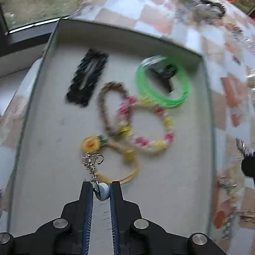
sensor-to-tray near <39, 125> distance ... 18.8 centimeters.
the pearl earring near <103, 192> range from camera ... 12.5 centimeters.
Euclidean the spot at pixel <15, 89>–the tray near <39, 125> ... 73.0 centimeters.
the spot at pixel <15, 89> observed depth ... 75.4 centimeters.
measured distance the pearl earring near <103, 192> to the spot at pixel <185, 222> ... 14.1 centimeters.
